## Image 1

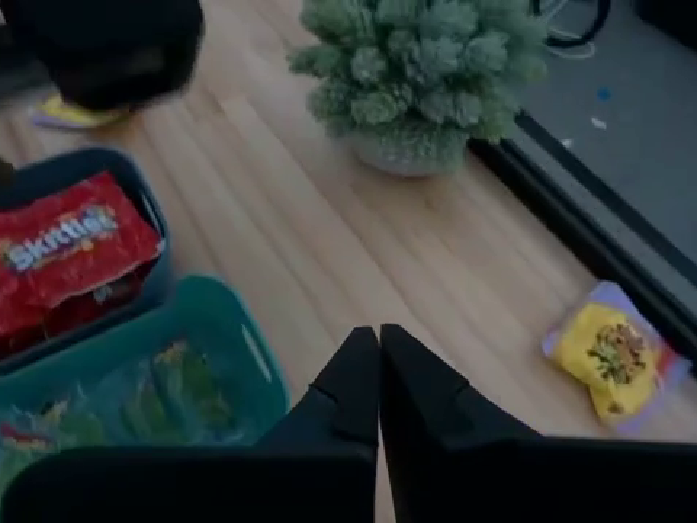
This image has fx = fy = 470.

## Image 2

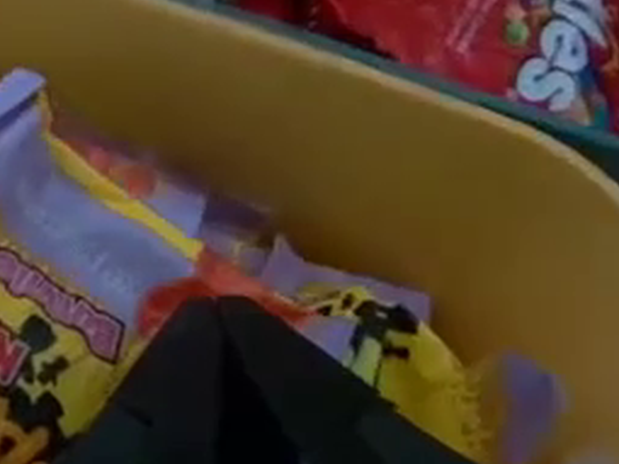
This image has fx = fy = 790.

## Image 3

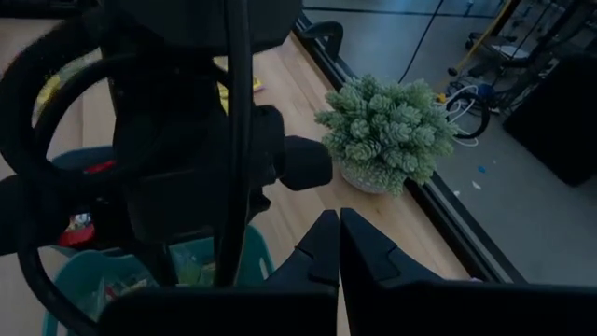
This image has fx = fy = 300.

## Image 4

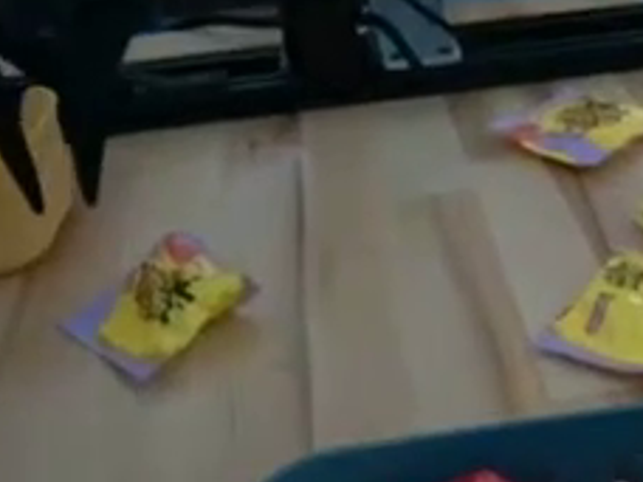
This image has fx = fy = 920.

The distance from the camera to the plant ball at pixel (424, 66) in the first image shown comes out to 26.2 centimeters.
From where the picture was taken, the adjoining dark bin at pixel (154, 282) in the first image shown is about 25.2 centimeters away.
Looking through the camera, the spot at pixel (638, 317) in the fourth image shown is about 36.5 centimeters away.
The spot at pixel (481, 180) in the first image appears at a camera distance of 37.9 centimeters.
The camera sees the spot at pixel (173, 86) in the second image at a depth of 12.6 centimeters.
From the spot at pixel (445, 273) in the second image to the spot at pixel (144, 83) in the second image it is 6.0 centimeters.
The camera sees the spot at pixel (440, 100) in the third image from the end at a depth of 12.2 centimeters.
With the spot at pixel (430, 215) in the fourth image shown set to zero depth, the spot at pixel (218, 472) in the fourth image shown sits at -13.4 centimeters.
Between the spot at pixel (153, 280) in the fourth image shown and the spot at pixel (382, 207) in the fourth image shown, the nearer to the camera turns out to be the spot at pixel (153, 280) in the fourth image shown.
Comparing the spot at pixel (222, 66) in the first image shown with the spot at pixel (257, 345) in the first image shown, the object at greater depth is the spot at pixel (222, 66) in the first image shown.
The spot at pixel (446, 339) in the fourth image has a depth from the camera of 38.9 centimeters.
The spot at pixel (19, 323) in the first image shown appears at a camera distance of 22.8 centimeters.
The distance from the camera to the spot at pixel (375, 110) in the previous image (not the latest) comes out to 32.3 centimeters.
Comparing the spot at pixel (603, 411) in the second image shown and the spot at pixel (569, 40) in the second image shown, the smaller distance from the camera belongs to the spot at pixel (603, 411) in the second image shown.
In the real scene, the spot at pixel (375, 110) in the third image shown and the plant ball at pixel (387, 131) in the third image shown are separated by 3.1 centimeters, point to point.
